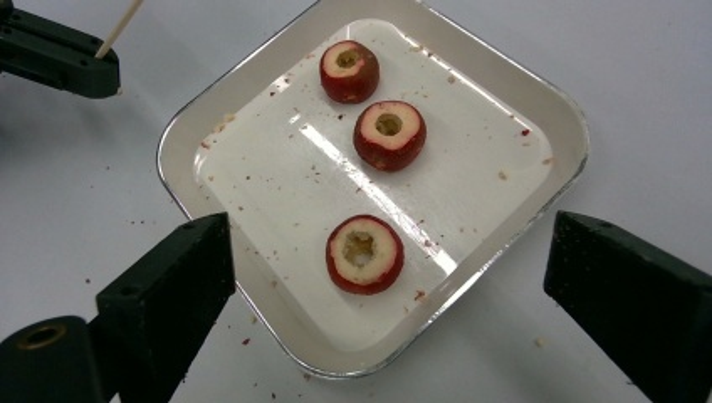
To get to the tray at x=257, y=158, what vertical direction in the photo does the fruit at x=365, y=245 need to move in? Up
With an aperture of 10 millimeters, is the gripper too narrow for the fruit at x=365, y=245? Yes
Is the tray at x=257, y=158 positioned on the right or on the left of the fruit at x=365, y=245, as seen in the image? Left
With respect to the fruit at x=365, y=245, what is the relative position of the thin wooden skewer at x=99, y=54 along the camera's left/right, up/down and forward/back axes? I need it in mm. Left: 120 millimeters, then up: 84 millimeters, then forward: 23 millimeters
